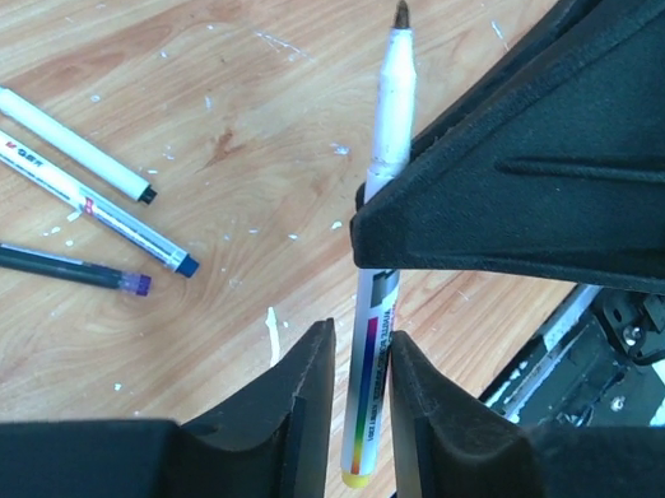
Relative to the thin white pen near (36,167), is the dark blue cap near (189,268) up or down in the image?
down
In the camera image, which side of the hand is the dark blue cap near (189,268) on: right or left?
left
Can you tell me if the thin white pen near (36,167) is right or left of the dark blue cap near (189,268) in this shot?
left
